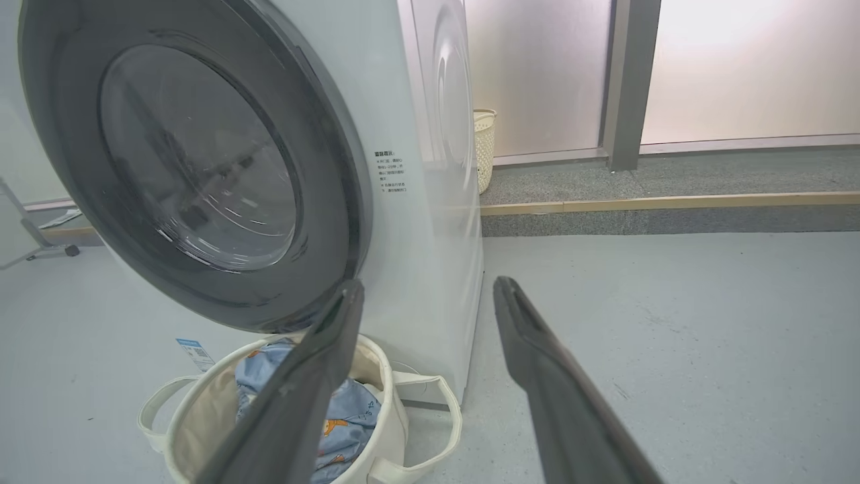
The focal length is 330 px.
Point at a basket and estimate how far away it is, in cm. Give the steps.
Position in the image: (485, 115)
Edges: (484, 109), (484, 191)
Span in pixels = 191 - 109 = 82 px
Real span ≈ 26.0 cm
Distance = focal length · real span / span in pixels = 330 · 26.0 / 82 = 104.6 cm
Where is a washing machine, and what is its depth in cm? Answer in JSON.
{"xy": [252, 123], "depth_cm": 39.9}
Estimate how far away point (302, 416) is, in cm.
6.7
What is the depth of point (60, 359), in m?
0.918
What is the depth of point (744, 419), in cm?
49.6
